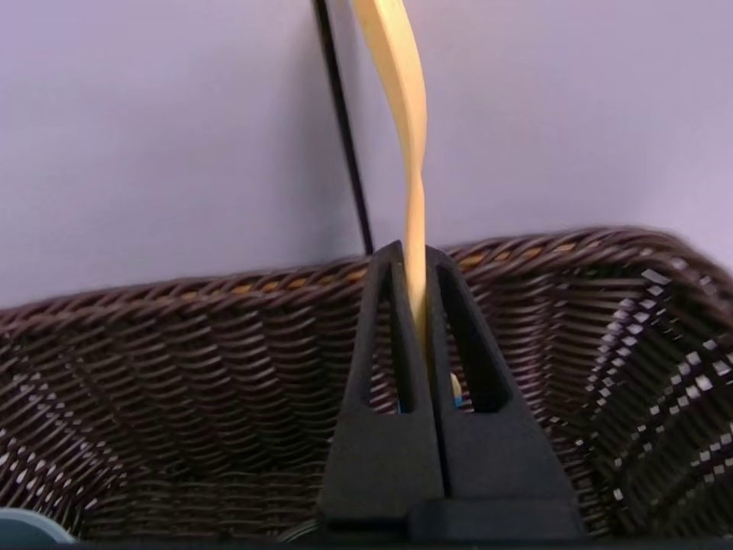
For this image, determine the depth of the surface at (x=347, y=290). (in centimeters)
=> I'd say 17.5 cm.
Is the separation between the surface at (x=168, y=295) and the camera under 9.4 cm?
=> No.
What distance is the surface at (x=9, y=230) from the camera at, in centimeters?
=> I'd say 16.8 cm.
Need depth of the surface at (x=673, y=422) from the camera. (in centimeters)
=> Estimated at 16.4 cm.
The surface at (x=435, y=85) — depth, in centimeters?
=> 13.7 cm or so.
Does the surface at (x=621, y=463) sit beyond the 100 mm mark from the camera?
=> Yes.
